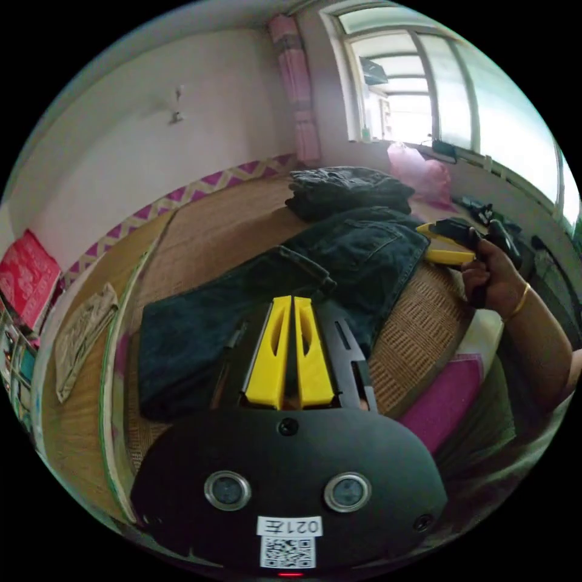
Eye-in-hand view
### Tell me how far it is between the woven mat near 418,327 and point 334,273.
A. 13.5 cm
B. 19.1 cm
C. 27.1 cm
B. 19.1 cm

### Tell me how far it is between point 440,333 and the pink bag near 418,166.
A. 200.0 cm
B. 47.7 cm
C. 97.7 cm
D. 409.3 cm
C. 97.7 cm

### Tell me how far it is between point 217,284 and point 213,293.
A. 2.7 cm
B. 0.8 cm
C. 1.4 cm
A. 2.7 cm

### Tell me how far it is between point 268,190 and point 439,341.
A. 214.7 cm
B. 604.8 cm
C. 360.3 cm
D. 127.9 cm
D. 127.9 cm

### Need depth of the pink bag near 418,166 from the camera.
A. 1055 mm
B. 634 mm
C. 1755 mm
B. 634 mm

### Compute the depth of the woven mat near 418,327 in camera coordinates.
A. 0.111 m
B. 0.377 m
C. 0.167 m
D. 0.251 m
D. 0.251 m

